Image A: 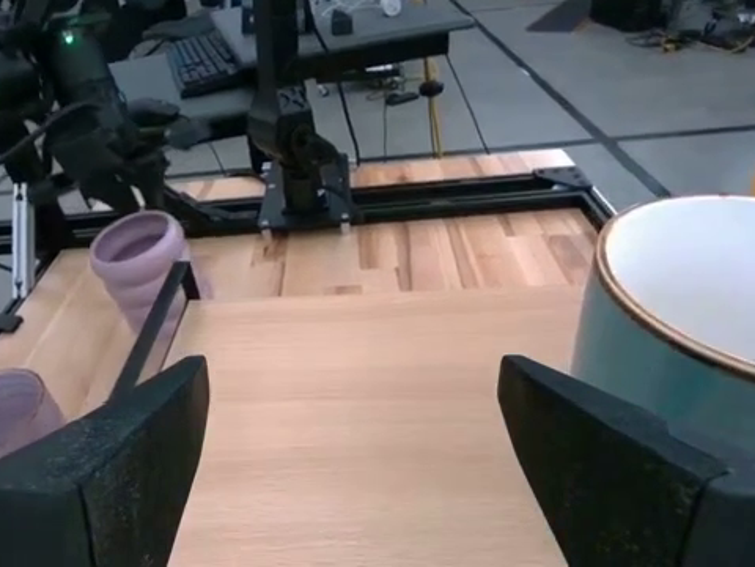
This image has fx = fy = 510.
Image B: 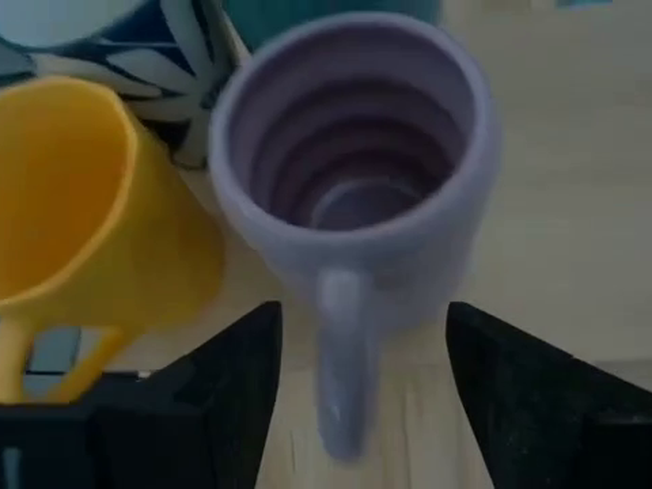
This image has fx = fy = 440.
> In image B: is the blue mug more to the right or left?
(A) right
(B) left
(B) left
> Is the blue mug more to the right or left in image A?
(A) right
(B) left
(A) right
